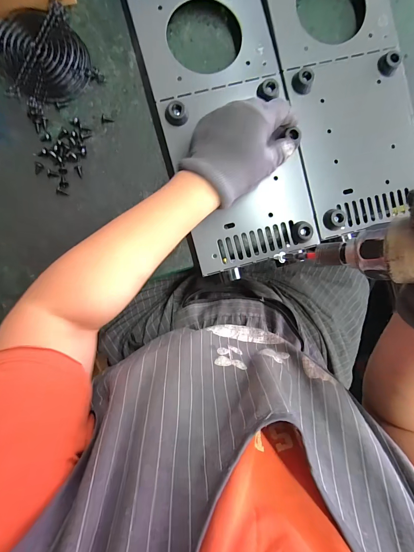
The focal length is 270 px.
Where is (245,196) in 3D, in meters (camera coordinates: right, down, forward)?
(0.046, -0.095, 0.325)

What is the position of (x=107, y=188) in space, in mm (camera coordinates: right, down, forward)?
(-121, -106, 330)

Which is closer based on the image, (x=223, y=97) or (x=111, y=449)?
(x=111, y=449)

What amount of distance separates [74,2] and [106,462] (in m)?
0.465

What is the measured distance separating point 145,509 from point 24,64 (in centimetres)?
43.2

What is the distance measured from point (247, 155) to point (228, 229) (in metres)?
0.092

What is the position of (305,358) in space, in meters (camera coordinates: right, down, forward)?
(0.103, 0.086, 0.283)

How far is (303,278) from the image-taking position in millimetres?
510

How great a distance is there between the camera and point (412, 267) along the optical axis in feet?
0.520

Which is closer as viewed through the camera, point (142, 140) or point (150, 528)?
point (150, 528)

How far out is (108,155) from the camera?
12.85 inches

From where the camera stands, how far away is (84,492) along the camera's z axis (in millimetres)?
144

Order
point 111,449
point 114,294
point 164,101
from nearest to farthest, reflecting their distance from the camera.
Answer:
point 111,449
point 114,294
point 164,101

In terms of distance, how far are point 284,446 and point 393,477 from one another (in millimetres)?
75

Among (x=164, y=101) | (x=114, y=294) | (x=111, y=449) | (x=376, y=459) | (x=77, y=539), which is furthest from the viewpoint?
(x=164, y=101)

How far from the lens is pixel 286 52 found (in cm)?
32.4

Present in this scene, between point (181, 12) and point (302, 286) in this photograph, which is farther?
point (302, 286)

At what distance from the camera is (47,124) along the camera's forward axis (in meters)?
0.318

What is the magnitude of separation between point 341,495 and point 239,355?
13.2 centimetres

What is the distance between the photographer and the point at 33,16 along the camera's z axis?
0.305 m

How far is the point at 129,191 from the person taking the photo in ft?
1.096

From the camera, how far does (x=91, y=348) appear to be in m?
0.266

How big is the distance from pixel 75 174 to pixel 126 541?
0.336m
